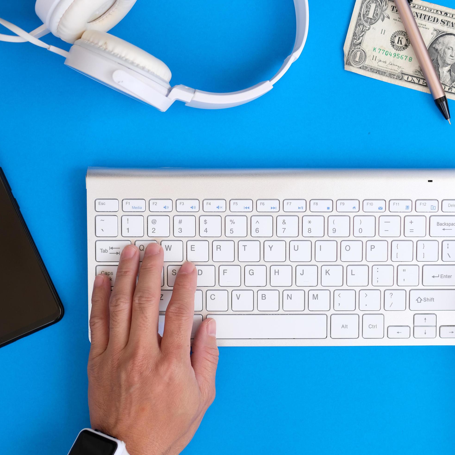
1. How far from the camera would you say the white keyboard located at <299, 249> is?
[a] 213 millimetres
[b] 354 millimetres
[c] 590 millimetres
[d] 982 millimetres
b
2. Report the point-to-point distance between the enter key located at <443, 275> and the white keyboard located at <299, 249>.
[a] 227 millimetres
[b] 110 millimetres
b
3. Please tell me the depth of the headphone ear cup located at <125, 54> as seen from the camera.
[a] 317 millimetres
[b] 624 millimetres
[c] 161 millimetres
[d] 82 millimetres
a
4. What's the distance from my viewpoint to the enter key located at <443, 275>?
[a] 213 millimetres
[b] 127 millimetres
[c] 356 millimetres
c
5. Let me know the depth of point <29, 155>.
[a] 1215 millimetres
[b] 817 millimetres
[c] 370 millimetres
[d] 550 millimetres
c
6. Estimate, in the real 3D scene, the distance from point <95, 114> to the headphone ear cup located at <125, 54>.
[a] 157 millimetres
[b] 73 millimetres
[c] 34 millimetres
b
